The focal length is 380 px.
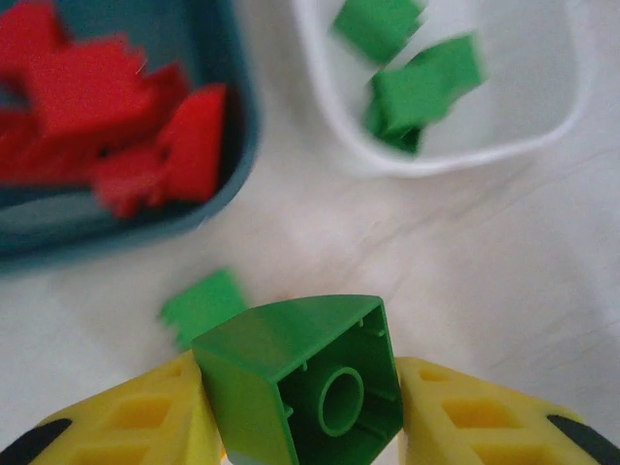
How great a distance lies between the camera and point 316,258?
22.9 centimetres

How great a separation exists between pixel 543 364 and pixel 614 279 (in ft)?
0.305

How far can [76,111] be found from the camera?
14.7 cm

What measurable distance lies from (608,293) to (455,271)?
138mm

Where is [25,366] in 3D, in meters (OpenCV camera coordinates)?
(-0.139, 0.066, 0.188)

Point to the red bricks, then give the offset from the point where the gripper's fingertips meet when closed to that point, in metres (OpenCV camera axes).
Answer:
[98,108], offset (-0.082, -0.085, 0.057)

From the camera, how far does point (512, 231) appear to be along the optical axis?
26.8 cm

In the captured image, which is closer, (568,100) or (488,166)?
(568,100)

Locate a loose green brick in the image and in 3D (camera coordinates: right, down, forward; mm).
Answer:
(204,305), at (-51, 37, 196)

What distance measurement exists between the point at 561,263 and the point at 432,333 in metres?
0.119

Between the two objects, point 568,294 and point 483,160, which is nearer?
point 483,160

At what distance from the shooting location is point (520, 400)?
0.218 feet

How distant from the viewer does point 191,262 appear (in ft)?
0.691

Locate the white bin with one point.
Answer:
[320, 127]

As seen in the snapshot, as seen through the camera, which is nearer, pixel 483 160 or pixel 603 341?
pixel 483 160

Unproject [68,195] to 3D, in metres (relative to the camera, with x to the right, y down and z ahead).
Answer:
(-0.121, -0.020, 0.193)

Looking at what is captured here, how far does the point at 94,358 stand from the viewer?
19.6 cm

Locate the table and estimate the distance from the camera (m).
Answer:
[504,292], 0.263 m

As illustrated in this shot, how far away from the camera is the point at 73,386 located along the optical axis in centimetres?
19.2

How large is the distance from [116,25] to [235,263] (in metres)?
0.147

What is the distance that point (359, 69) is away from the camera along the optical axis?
0.790ft
